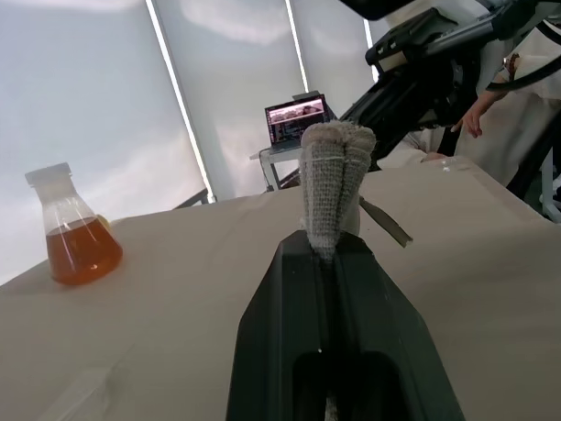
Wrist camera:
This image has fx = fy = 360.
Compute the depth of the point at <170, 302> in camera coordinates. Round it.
About 38cm.
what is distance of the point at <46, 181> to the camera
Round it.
About 48cm.
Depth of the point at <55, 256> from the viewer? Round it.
About 50cm.
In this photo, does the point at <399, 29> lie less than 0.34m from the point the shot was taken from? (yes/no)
Yes.
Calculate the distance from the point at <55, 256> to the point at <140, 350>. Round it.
About 28cm.
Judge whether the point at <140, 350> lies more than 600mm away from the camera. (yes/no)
No.
